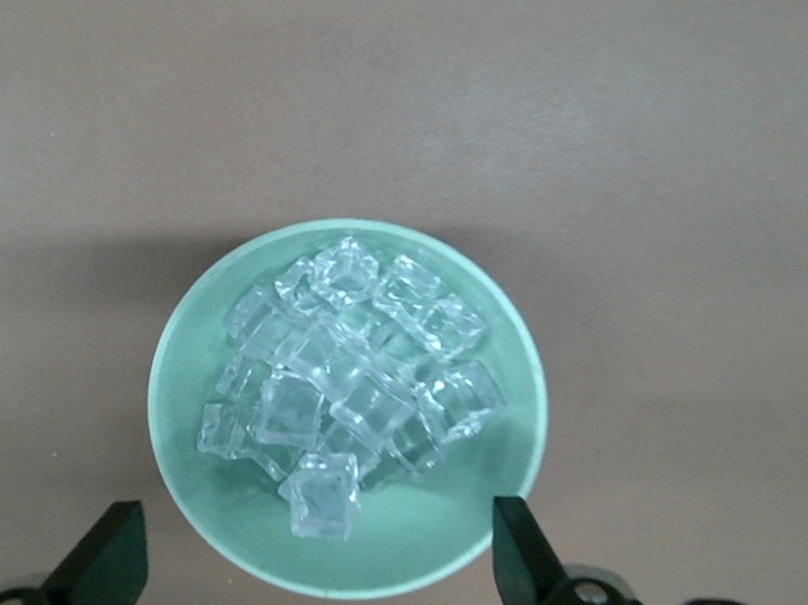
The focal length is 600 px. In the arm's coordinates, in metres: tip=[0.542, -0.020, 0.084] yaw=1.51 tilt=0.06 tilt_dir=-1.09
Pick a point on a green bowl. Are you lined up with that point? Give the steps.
Green bowl: at (424, 528)
Going straight down, the gripper lands at: (336, 432)
Gap right in the image: about 0.032 m
Gap up in the image: about -0.032 m
Image right, in the arm's axes = (cos(yaw), sin(yaw)) = (cos(1.51), sin(1.51)) = (0.061, 0.998)
Image up, in the arm's axes = (-sin(yaw), cos(yaw)) = (-0.998, 0.061)
Move = gap right * image right + gap up * image up = 0.032 * (0.061, 0.998) + (-0.032) * (-0.998, 0.061) = (0.034, 0.030) m
Target = tip + move = (0.542, -0.020) + (0.034, 0.030) = (0.576, 0.010) m
Distance to move = sqrt(0.034^2 + 0.030^2) = 0.045 m
Lined up (within 0.02 m)? 0.045 >= 0.02, so no
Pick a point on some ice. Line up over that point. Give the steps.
Ice: at (318, 490)
Going straight down, the gripper lands at: (336, 432)
Gap right in the image: about -0.007 m
Gap up in the image: about -0.021 m
Image right, in the arm's axes = (cos(yaw), sin(yaw)) = (cos(1.51), sin(1.51)) = (0.061, 0.998)
Image up, in the arm's axes = (-sin(yaw), cos(yaw)) = (-0.998, 0.061)
Move = gap right * image right + gap up * image up = -0.007 * (0.061, 0.998) + (-0.021) * (-0.998, 0.061) = (0.021, -0.008) m
Target = tip + move = (0.542, -0.020) + (0.021, -0.008) = (0.563, -0.028) m
Distance to move = sqrt(0.021^2 + (-0.008)^2) = 0.022 m
Lined up before the move (within 0.02 m)? 0.022 >= 0.02, so no
